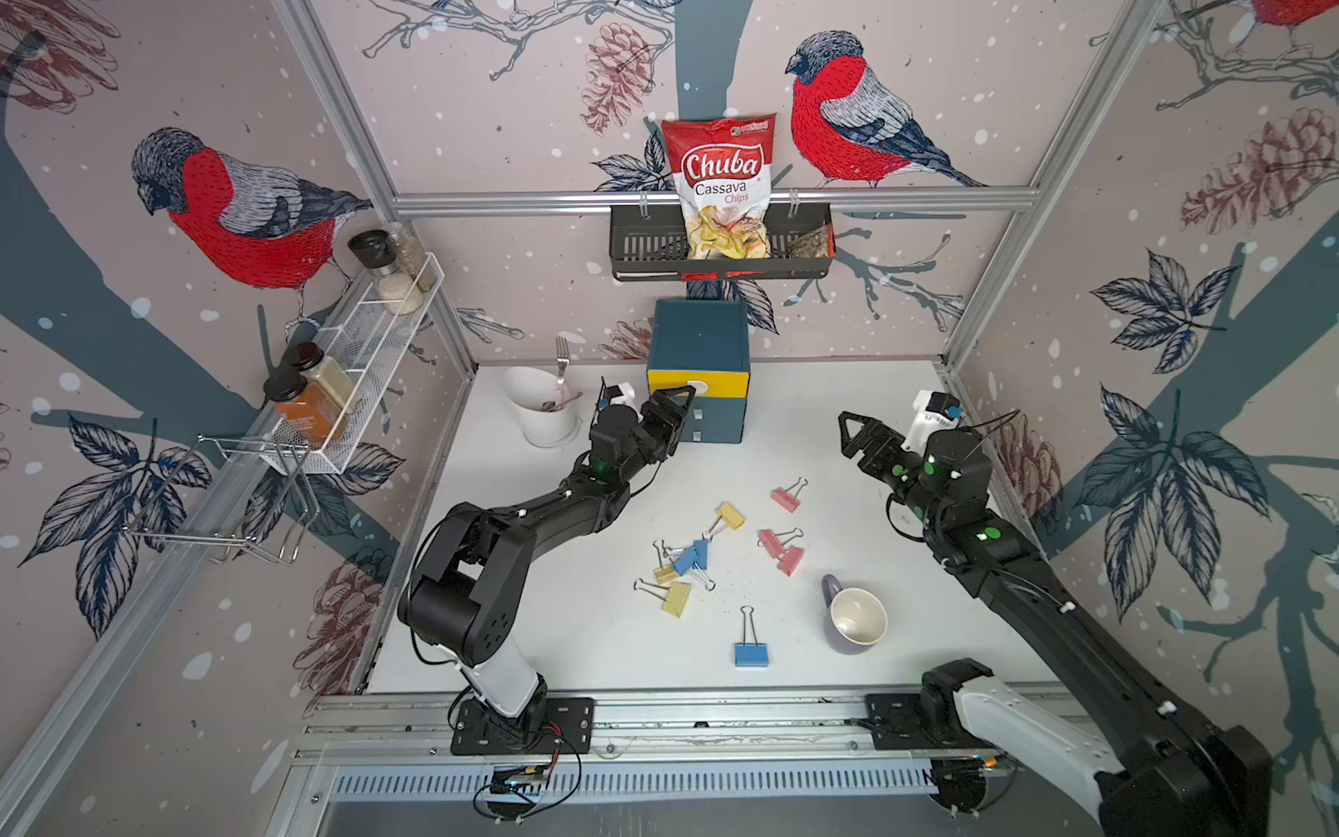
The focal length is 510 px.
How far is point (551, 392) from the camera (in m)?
1.07
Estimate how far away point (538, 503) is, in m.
0.59
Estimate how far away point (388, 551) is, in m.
0.96
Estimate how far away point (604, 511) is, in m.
0.68
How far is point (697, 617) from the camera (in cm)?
85.5
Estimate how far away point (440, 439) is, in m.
1.16
